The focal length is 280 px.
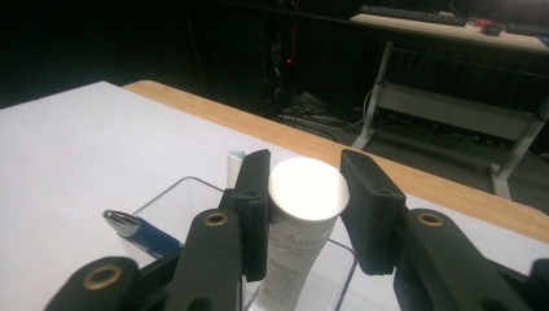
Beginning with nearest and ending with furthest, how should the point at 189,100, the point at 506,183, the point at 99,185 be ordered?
the point at 99,185 < the point at 189,100 < the point at 506,183

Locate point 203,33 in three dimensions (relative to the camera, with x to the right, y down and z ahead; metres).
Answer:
(-0.350, -0.608, 1.395)

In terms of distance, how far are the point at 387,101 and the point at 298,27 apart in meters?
0.830

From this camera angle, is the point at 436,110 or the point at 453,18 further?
the point at 436,110

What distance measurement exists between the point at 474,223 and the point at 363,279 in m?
0.170

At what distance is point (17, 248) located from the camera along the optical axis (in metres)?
0.258

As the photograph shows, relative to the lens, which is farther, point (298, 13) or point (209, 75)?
point (209, 75)

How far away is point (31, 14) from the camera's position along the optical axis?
0.829 metres

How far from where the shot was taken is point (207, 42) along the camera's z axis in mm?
1428

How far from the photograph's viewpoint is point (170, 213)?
0.633 feet

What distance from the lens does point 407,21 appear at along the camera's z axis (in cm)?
111.8

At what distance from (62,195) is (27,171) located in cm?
7.4

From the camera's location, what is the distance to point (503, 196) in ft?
4.549

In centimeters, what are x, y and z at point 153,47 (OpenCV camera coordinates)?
(-54.9, -49.0, 127.2)

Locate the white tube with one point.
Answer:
(301, 224)

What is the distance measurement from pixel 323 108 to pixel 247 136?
1789 mm

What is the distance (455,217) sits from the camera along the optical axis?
0.332m

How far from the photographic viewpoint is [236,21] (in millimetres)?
1416
